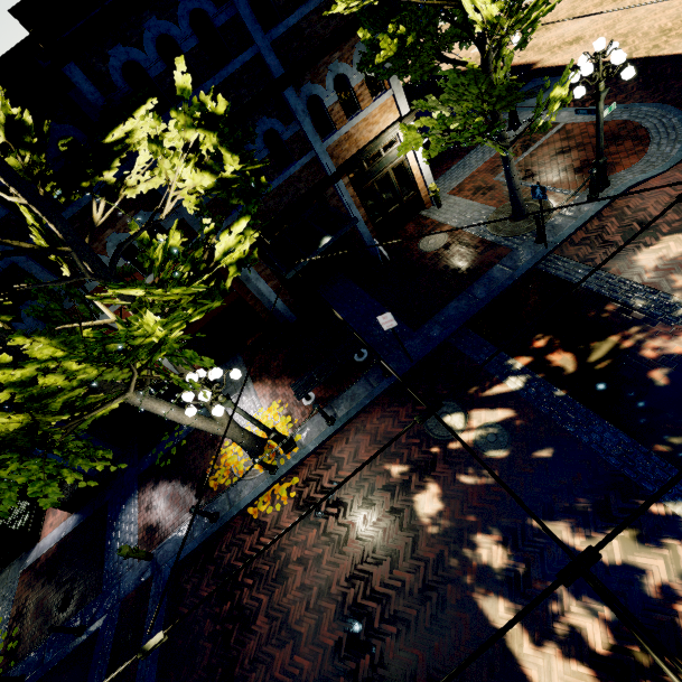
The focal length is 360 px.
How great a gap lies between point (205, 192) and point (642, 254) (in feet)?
32.0

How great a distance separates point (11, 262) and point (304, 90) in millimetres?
9027

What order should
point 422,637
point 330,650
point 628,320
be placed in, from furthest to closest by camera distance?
point 628,320 → point 330,650 → point 422,637

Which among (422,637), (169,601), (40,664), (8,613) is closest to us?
(422,637)

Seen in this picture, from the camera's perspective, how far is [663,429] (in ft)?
20.3

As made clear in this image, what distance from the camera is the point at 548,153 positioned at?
12.2m

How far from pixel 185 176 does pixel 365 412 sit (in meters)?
6.66

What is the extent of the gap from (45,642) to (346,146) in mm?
16538

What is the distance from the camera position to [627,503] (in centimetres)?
584

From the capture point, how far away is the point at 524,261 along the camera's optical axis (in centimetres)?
981

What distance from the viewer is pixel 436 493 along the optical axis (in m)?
7.40

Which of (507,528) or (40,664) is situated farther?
(40,664)

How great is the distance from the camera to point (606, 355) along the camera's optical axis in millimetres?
7400

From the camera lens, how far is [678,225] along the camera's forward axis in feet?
27.5

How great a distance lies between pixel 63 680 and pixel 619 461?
13713mm

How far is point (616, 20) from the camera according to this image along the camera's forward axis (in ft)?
51.7

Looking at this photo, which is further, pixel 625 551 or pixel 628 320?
pixel 628 320

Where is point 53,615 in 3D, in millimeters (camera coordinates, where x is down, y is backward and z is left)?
(7856, -10365, 8232)

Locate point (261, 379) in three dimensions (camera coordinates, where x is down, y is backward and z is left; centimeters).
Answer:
(131, -1231, 272)

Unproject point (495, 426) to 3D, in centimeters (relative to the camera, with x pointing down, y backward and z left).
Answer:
(183, -763, -332)

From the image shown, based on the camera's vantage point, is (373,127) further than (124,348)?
Yes

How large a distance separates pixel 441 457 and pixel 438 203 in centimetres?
939

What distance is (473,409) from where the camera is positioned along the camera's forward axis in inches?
319
